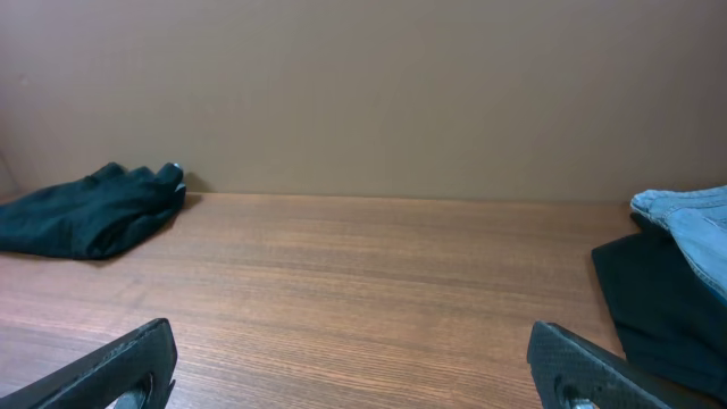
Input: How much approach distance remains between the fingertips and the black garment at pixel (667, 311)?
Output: 19.1 centimeters
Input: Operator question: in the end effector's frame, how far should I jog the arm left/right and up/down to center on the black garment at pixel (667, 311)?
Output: 27.7 centimeters to the right, 15.6 centimeters down
